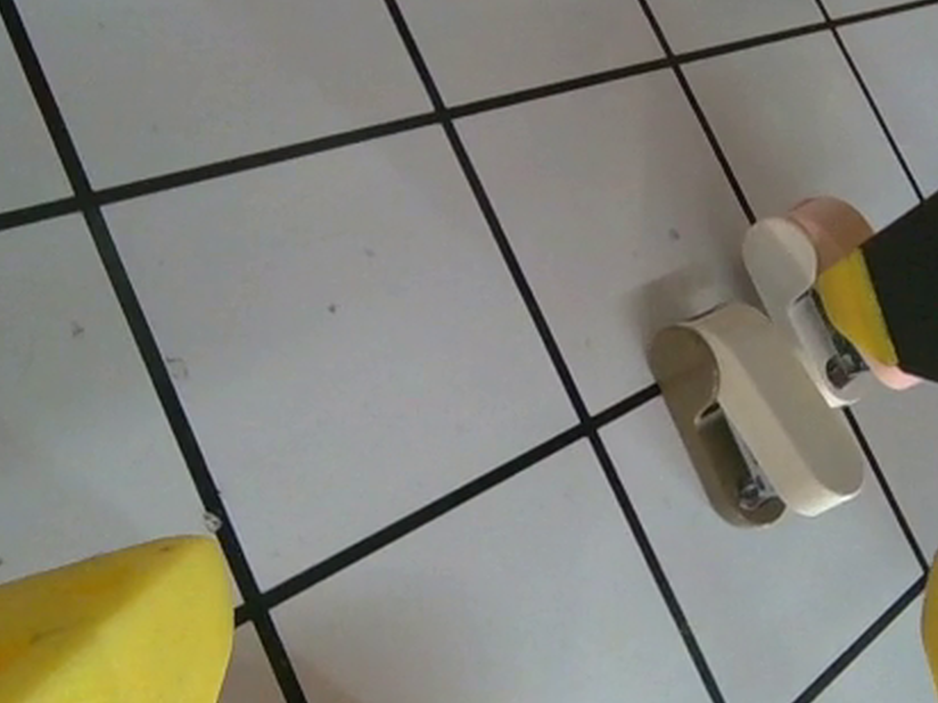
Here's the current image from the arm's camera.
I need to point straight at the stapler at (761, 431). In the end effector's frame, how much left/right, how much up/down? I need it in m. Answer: In the tool frame, pointing the fingers straight at the stapler at (761, 431) calls for a shift of 0.053 metres right and 0.082 metres down.
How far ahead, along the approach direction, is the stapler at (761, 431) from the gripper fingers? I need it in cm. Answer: Roughly 13.5 centimetres ahead of the tips.
